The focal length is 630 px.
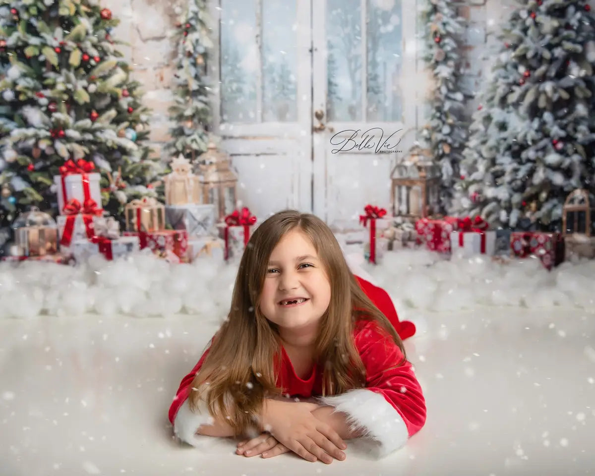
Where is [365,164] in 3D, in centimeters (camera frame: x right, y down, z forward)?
(46, -50, 427)

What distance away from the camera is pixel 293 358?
54.8 inches

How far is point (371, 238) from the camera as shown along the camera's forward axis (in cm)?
364

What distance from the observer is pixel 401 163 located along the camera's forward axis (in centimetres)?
409

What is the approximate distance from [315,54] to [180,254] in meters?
1.65

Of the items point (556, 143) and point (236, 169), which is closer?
point (556, 143)

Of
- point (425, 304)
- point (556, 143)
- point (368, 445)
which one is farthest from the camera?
point (556, 143)

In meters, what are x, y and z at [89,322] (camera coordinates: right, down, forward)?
(-0.83, 0.34, 2.53)

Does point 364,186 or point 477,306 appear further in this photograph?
point 364,186

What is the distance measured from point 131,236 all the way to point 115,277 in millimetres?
689

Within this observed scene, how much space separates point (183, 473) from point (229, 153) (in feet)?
11.0

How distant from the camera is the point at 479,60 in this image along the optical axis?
4.19 metres

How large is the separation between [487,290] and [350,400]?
5.75 ft

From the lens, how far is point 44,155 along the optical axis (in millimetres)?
3662

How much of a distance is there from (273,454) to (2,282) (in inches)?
84.4

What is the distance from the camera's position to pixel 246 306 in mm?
1348

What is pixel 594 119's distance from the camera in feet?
11.6

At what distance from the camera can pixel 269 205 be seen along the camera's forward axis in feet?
14.2

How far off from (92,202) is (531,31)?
2608mm

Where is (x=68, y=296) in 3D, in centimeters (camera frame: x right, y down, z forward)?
(-96, 24, 266)

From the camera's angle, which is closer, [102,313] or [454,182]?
[102,313]

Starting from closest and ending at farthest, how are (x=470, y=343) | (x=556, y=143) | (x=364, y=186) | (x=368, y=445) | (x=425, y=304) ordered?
1. (x=368, y=445)
2. (x=470, y=343)
3. (x=425, y=304)
4. (x=556, y=143)
5. (x=364, y=186)

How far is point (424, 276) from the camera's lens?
277 centimetres
